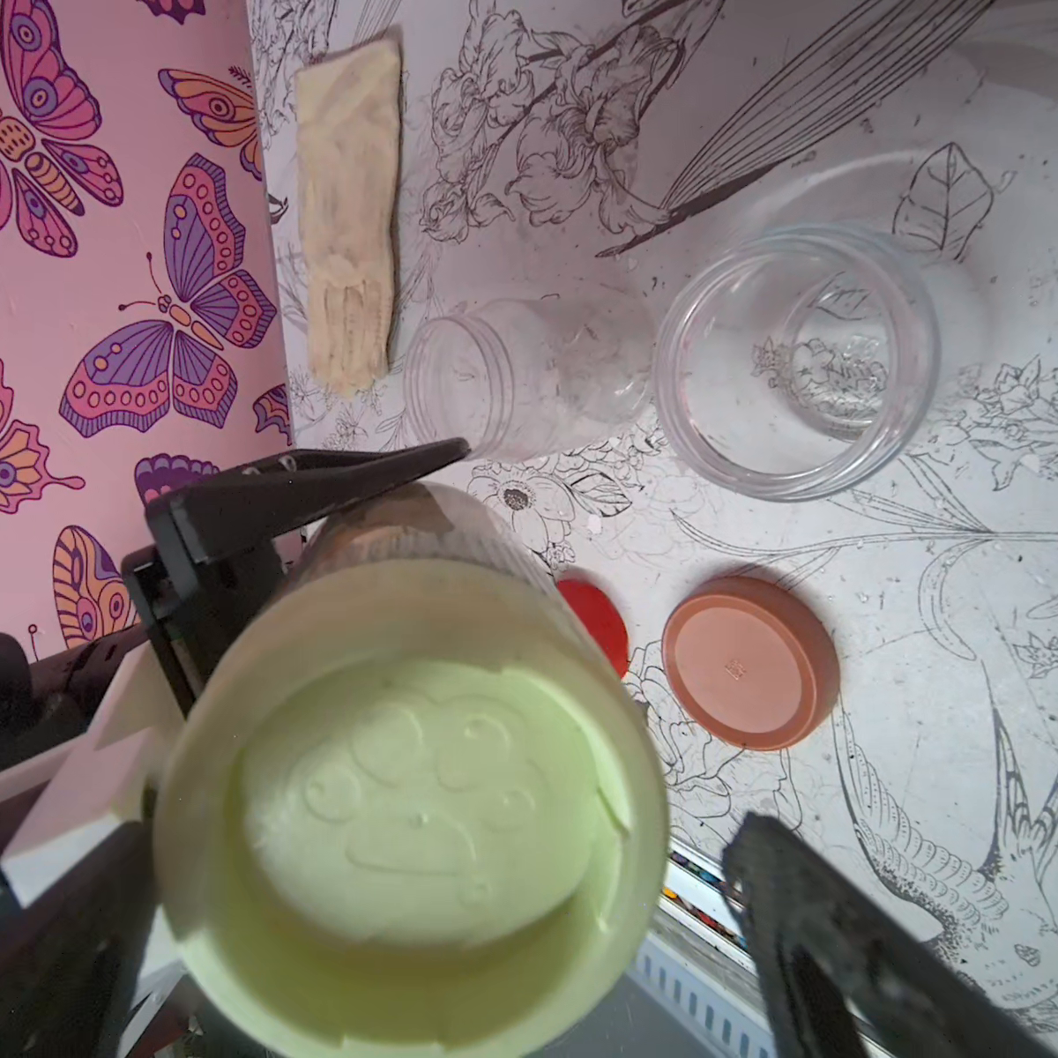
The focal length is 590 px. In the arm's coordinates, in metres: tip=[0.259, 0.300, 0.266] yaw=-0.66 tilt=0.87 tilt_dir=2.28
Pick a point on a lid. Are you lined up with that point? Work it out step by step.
Lid: pixel (418, 807)
Spot straight below the gripper: (447, 857)
Error right in the picture ≈ -0.001 m
Error up in the picture ≈ 0.011 m
Picture right, in the arm's axes = (cos(yaw), sin(yaw)) = (cos(-0.66), sin(-0.66)) = (0.790, -0.613)
Picture up, in the arm's axes = (-sin(yaw), cos(yaw)) = (0.613, 0.790)
Move = error right × picture right + error up × picture up = -0.001 × (0.790, -0.613) + 0.011 × (0.613, 0.790) = (0.006, 0.009) m
Goal = tip + move = (0.259, 0.300) + (0.006, 0.009) = (0.265, 0.309) m
Distance to move = √(0.006² + 0.009²) = 0.011 m
Lined up (within 0.02 m)? 0.011 < 0.02, so yes
